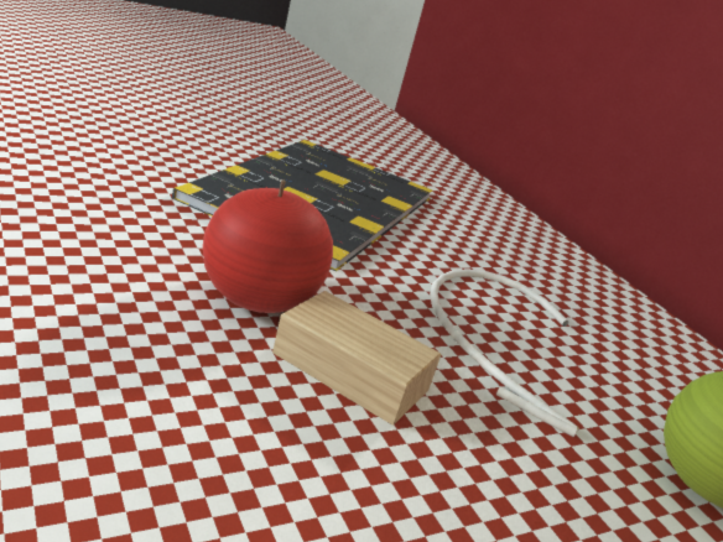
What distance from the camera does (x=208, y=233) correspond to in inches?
16.48

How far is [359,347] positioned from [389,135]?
519 mm

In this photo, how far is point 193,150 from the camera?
25.86 inches

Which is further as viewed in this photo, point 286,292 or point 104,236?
point 104,236

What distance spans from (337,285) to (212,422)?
0.570 ft

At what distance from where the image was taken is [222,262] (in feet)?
1.338

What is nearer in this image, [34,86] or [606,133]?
[34,86]

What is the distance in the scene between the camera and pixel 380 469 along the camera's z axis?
348 millimetres

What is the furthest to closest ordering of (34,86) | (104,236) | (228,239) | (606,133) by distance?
(606,133) > (34,86) > (104,236) > (228,239)

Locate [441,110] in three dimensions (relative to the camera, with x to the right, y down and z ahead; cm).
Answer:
(15.7, -31.7, 139.1)

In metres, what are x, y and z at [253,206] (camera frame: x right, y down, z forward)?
(-0.063, -0.038, 0.410)

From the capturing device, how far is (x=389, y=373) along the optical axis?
37.1cm

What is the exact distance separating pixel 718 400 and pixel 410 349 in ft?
0.532

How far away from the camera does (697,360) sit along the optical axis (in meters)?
0.535

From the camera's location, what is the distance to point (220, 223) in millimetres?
412

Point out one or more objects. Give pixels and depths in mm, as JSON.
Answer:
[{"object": "book", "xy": [323, 182], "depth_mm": 640}, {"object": "block", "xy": [357, 355], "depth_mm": 378}]

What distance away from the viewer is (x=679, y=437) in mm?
376

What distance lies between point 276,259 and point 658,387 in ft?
0.913
